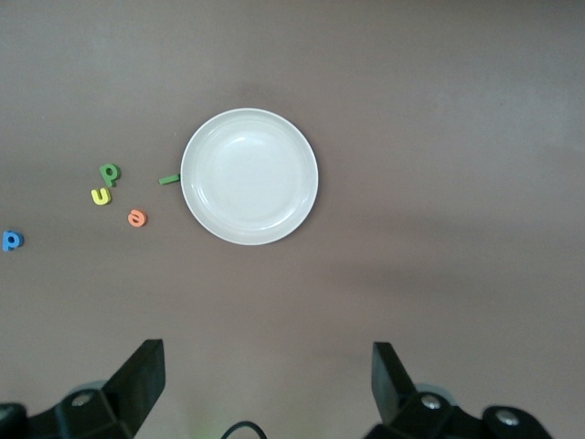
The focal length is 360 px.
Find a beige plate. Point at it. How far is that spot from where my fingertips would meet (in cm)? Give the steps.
Where the fingertips would meet: at (271, 349), depth ≈ 16.4 cm
Beige plate: at (249, 176), depth ≈ 52.9 cm
Ahead = object depth - fingertip depth = 52.9 - 16.4 = 36.5 cm
Right of the fingertips ≈ -5.7 cm
Down from the fingertips ≈ -12.7 cm
Straight-line distance = √(ahead² + right² + down²) = √(36.5² + (-5.7)² + (-12.7)²) = 39.1 cm
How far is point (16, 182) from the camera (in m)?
0.540
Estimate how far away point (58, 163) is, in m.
0.532
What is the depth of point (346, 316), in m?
0.581
